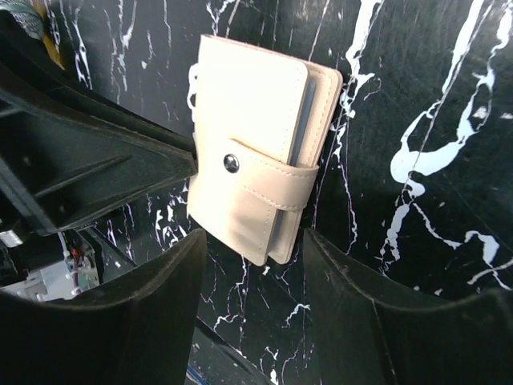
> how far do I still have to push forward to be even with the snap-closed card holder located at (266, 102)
Along the tool axis, the snap-closed card holder sits beyond the tool tip by 3.7 centimeters.
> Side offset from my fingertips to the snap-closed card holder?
For the fingers to line up with the snap-closed card holder, the hand should shift 0.6 centimeters right.
